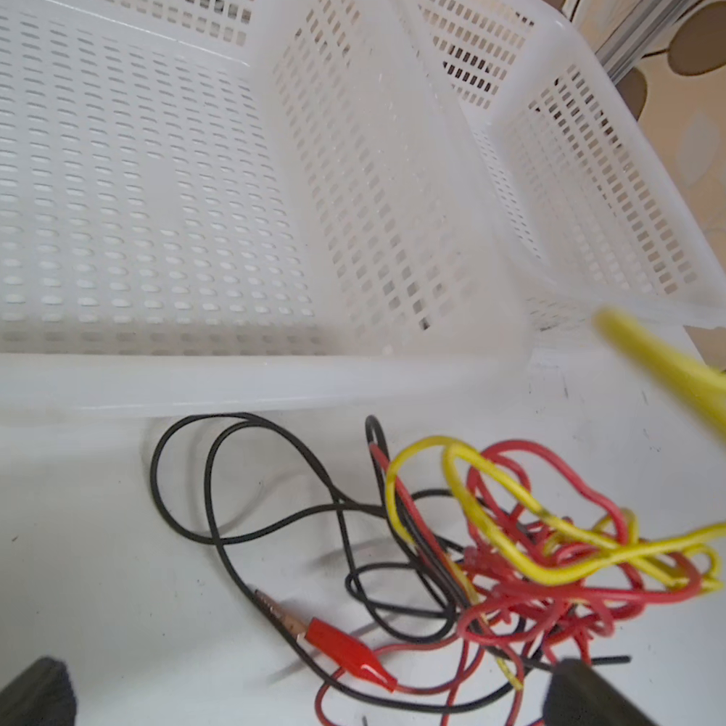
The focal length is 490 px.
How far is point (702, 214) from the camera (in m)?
0.602
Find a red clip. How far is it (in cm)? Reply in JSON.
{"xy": [329, 639], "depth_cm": 22.2}
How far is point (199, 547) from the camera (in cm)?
22.3
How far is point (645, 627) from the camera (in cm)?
33.3
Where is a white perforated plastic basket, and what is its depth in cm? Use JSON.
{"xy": [88, 191], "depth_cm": 26.7}
